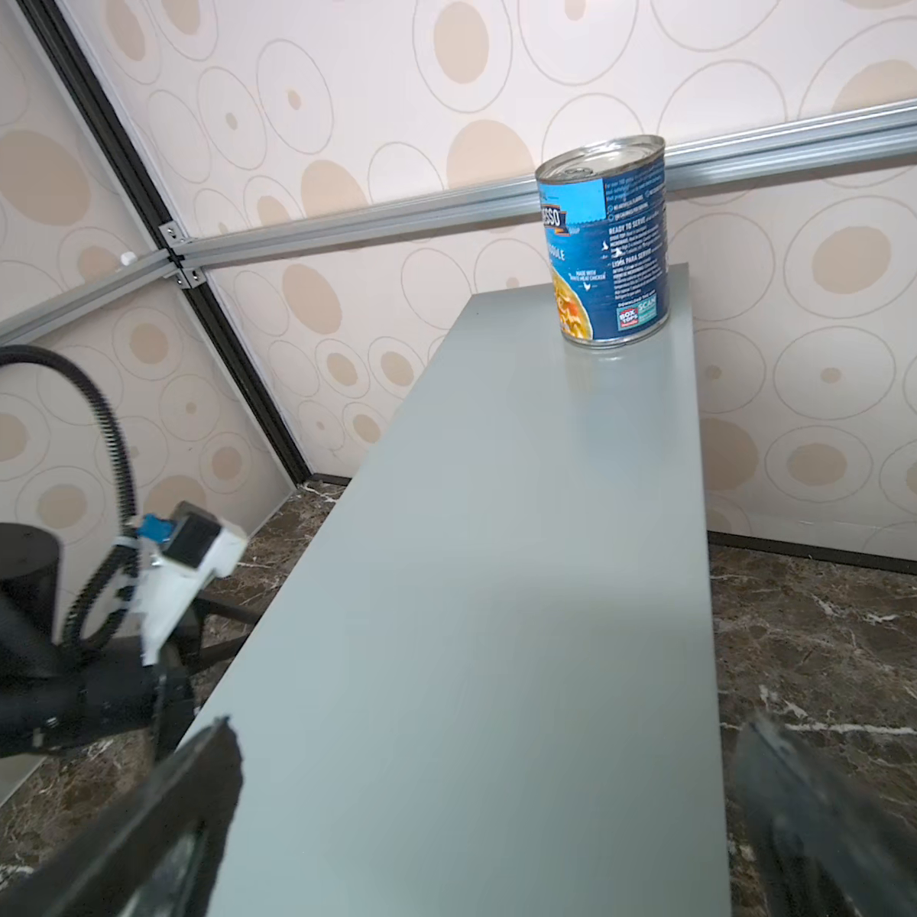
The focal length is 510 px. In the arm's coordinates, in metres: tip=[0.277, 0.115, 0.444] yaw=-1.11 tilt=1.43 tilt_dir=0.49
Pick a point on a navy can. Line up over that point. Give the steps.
Navy can: at (601, 186)
Spot straight below the gripper: (558, 910)
Gap right in the image ≈ 0.079 m
Gap up in the image ≈ 0.292 m
Image right, in the arm's axes = (cos(yaw), sin(yaw)) = (cos(-1.11), sin(-1.11)) = (0.445, -0.896)
Image up, in the arm's axes = (-sin(yaw), cos(yaw)) = (0.896, 0.445)
Move = gap right · image right + gap up · image up = 0.079 · (0.445, -0.896) + 0.292 · (0.896, 0.445) = (0.297, 0.059) m
Goal = tip + move = (0.277, 0.115) + (0.297, 0.059) = (0.574, 0.174) m
Distance to move = √(0.297² + 0.059²) = 0.303 m
Lined up before moving (within 0.02 m)? 0.303 ≥ 0.02, so no
